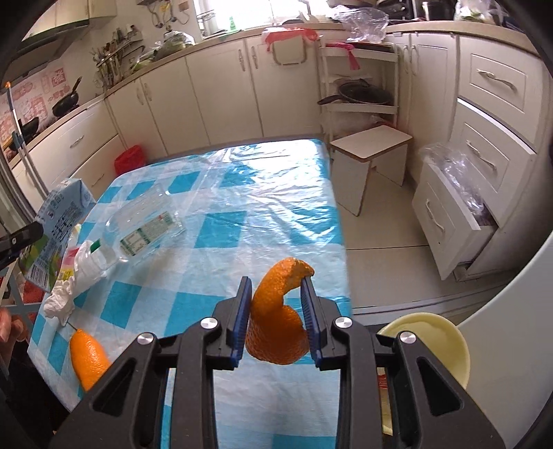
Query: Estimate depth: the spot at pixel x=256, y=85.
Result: 98.1cm.
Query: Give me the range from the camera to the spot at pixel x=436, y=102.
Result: 47.3cm.
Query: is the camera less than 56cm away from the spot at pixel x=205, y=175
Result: Yes.
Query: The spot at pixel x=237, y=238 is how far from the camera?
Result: 23.1cm.
